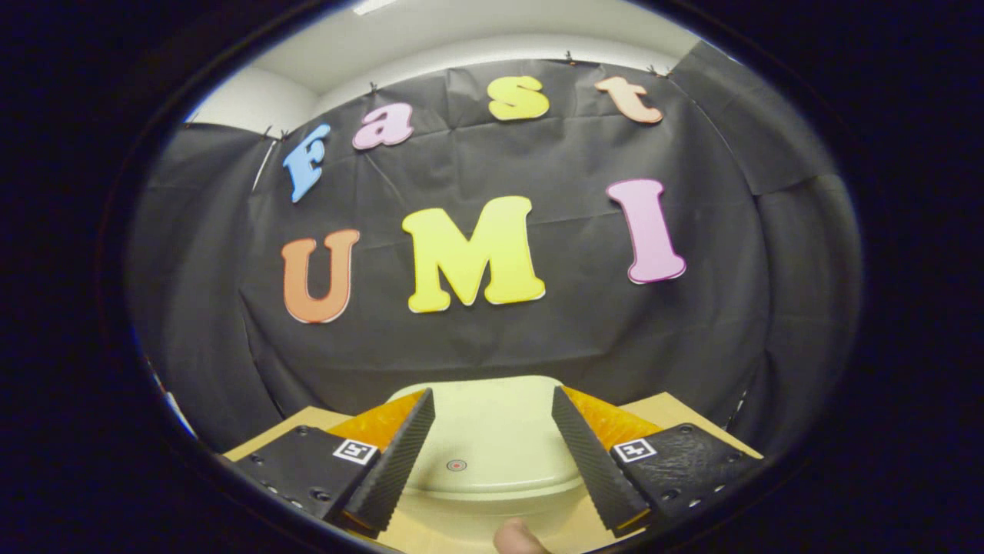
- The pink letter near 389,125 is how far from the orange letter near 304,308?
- 30.0 inches
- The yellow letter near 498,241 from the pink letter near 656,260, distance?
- 15.8 inches
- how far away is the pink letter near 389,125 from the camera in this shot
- 24.7 inches
